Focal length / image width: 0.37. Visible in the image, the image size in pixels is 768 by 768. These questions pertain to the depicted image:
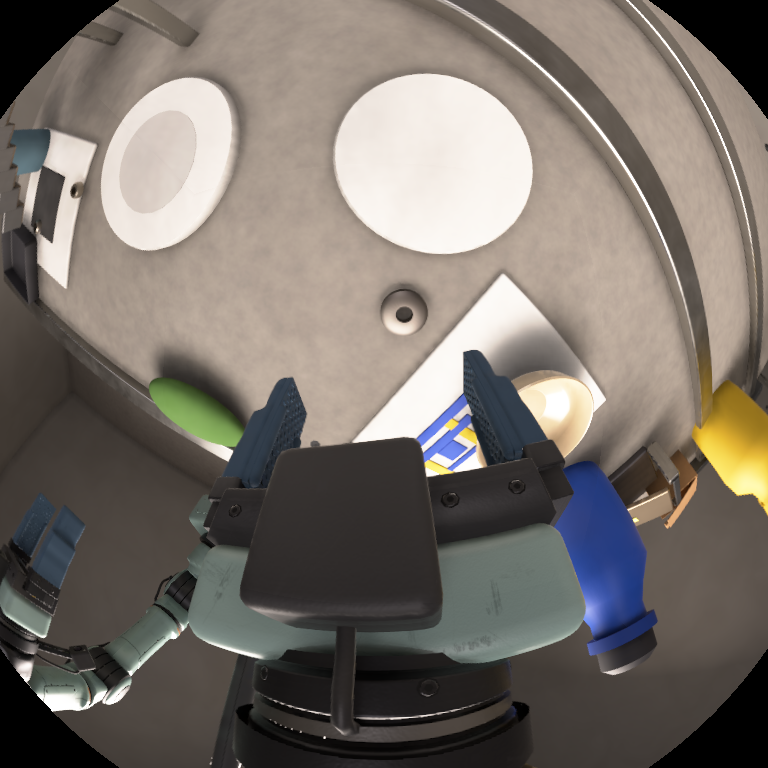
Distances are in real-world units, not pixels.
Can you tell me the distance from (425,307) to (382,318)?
0.04m

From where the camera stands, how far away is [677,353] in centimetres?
27.6

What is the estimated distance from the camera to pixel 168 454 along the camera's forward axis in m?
1.49

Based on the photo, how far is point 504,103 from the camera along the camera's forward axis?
14.1 centimetres

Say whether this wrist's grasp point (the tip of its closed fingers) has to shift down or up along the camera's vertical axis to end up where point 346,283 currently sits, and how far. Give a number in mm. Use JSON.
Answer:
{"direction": "up", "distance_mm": 91}

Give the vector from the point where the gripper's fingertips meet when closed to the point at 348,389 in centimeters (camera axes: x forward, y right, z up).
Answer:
(14.6, -3.6, -0.6)

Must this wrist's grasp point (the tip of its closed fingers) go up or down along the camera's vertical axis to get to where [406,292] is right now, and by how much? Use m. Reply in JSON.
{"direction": "up", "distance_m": 0.081}

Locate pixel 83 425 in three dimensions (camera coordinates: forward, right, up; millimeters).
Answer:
(1154, -2136, -295)

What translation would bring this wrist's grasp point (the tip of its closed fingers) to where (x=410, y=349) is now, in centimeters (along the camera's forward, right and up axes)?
(12.0, 2.9, 3.5)

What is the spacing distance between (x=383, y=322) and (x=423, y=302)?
4.1cm

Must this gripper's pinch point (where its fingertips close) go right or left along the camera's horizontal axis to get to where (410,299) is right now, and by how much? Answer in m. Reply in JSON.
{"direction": "right", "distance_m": 0.026}

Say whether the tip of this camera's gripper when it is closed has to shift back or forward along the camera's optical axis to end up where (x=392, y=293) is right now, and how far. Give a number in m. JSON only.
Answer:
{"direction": "forward", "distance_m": 0.083}

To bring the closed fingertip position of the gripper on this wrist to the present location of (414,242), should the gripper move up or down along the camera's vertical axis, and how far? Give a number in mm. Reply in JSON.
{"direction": "up", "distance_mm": 116}

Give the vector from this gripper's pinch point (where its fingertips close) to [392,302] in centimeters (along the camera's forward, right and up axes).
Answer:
(8.4, 1.0, 7.2)

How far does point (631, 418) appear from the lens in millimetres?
347

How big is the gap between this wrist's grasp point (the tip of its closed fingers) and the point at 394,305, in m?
0.11

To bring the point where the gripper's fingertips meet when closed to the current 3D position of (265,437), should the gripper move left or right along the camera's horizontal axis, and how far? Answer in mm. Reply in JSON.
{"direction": "left", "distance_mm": 49}

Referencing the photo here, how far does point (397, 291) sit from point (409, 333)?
4.2cm

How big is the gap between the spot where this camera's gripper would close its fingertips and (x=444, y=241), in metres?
0.14

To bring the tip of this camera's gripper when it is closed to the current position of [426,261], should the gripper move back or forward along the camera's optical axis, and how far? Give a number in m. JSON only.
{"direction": "forward", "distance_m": 0.072}
